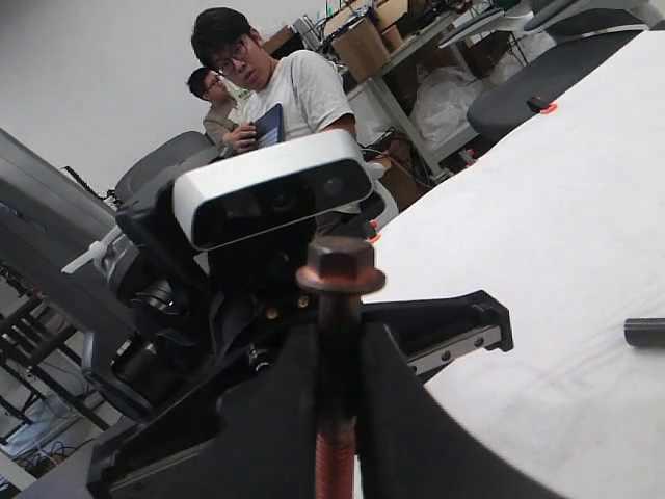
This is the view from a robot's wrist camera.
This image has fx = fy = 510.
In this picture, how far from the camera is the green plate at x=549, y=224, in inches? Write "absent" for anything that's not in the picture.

absent

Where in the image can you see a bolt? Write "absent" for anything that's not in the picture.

x=340, y=272

